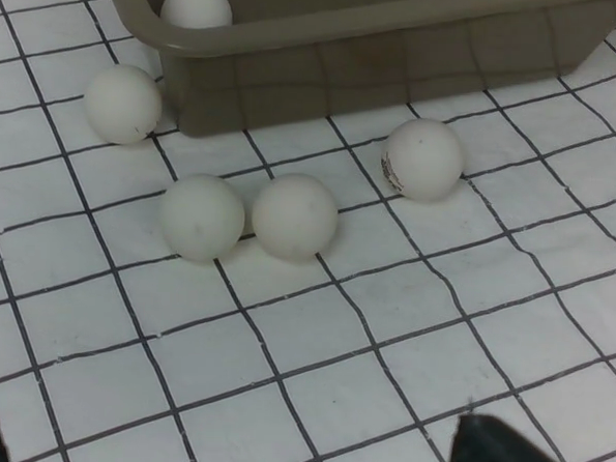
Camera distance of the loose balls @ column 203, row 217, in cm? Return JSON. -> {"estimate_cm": 42.0}
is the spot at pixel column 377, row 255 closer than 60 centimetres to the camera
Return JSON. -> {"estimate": true}
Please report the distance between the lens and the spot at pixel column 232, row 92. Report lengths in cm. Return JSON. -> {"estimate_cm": 45.8}
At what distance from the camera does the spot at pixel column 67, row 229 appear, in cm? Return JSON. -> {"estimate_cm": 44.0}
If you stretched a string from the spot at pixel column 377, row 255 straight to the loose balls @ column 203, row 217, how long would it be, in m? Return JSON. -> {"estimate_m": 0.092}
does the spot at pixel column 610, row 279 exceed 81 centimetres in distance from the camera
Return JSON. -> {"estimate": false}
